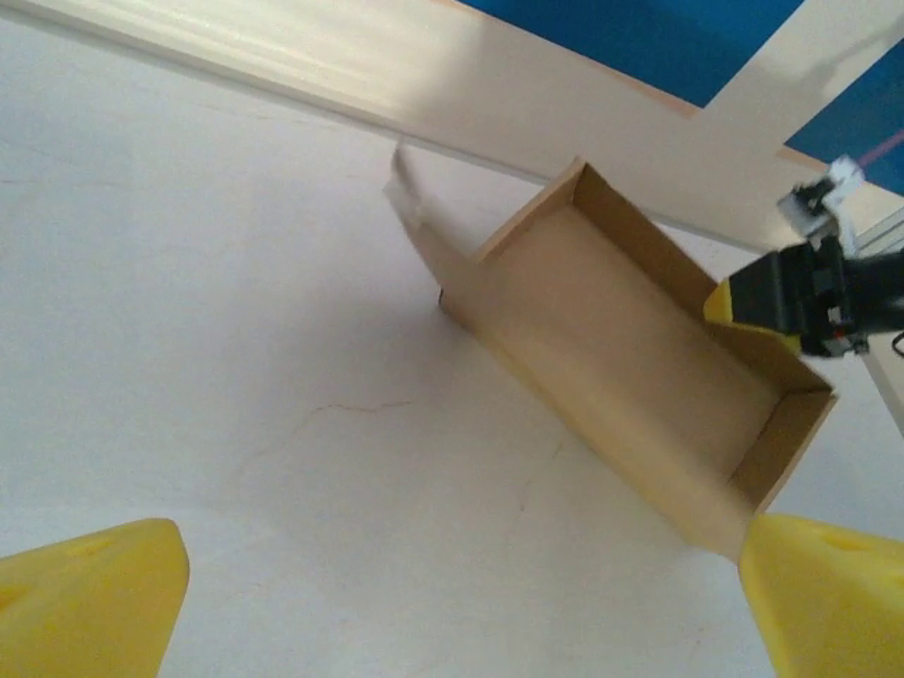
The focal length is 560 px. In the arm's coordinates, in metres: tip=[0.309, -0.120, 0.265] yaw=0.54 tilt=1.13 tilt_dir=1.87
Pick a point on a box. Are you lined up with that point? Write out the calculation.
Box: at (636, 367)
Spot straight below the gripper: (245, 671)
Offset right in the picture ≈ 0.262 m
Offset up in the picture ≈ 0.224 m
Picture right, in the arm's axes = (cos(yaw), sin(yaw)) = (cos(0.54), sin(0.54)) = (0.858, 0.514)
Picture up, in the arm's axes = (-sin(yaw), cos(yaw)) = (-0.514, 0.858)
Move = offset right × picture right + offset up × picture up = 0.262 × (0.858, 0.514) + 0.224 × (-0.514, 0.858) = (0.110, 0.327) m
New position = tip + move = (0.309, -0.120) + (0.110, 0.327) = (0.419, 0.207) m
Length of the move = √(0.110² + 0.327²) = 0.345 m
Lined up (within 0.02 m)? 0.345 ≥ 0.02, so no
